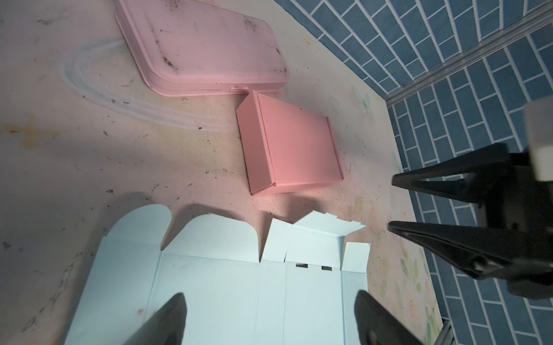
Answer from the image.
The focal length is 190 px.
> how to center the jaws on the pink box at (290, 153)? left or right, up or down, how much
Report lengths in cm. Roughly is fine.
3 right, 2 up
> The pink case at (202, 49) — depth? Report lengths in cm. Roughly is fine.
20
> How far to the left or right of where the gripper is pointing is the paper box at (283, 300)? Report lengths in cm. Roughly is fine.
2 right
> Would the gripper have to move left or right to meet the pink case at (202, 49)?
left
> Tell me the along-axis distance from the gripper's tips to the pink box at (290, 153). Report lengths in cm. Roughly is fine.
16
> Would the hand remain short of the paper box at (283, 300) following a 5 cm forward move along its axis? Answer yes or no.
Yes.
